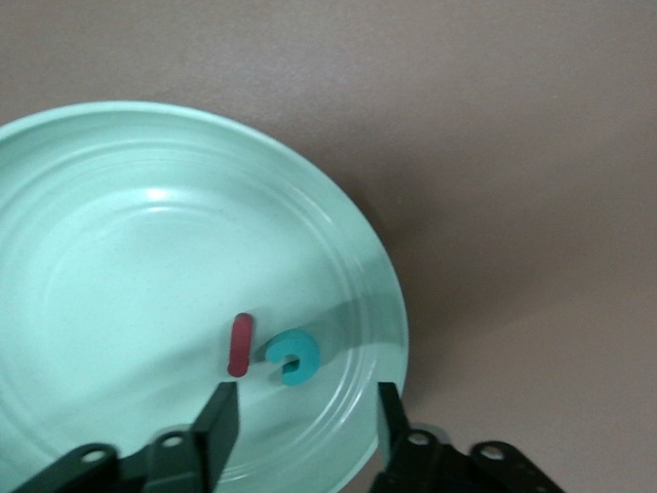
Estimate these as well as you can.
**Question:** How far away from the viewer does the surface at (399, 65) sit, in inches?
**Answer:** 6.2 inches.

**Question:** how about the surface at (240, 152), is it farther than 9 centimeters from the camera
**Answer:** Yes.

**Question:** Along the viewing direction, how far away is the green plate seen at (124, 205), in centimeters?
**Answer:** 15.7 centimeters.

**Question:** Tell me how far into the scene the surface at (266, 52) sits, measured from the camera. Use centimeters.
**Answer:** 15.3 centimeters.

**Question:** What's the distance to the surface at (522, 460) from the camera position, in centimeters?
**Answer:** 10.2 centimeters.

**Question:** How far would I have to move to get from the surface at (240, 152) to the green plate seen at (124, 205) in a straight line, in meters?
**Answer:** 0.054 meters.

